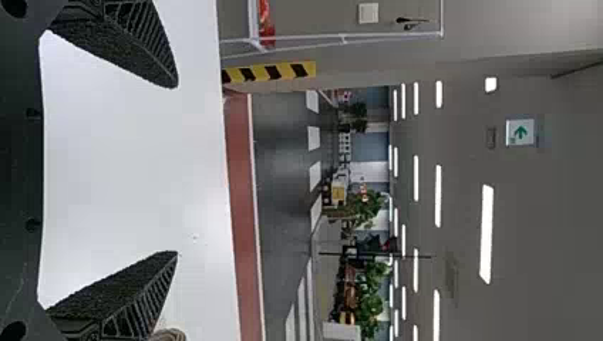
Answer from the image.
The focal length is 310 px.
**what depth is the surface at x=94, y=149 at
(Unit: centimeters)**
Estimated at 33.1 centimeters.

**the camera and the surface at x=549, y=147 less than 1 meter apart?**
no

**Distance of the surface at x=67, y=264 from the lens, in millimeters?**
297 millimeters, roughly.

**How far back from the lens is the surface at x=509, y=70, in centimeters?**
It's about 231.4 centimeters away.

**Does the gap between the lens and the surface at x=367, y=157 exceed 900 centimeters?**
yes

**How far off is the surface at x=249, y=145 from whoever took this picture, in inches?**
Maybe 126.3 inches.

